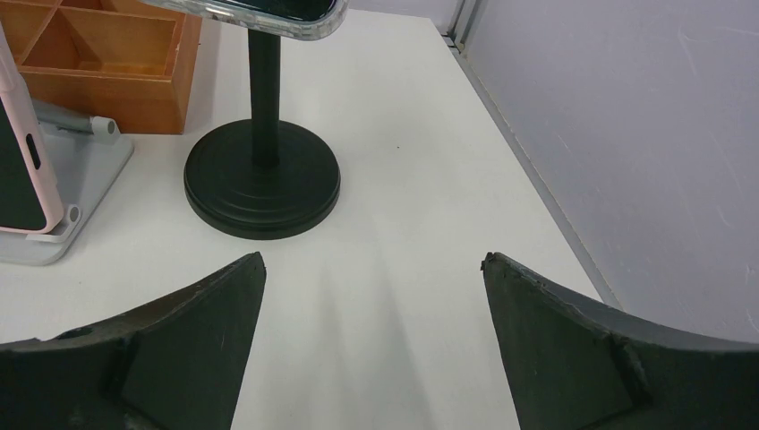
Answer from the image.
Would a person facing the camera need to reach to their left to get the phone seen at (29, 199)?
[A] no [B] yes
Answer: [A] no
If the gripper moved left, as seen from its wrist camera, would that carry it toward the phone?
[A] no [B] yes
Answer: [B] yes
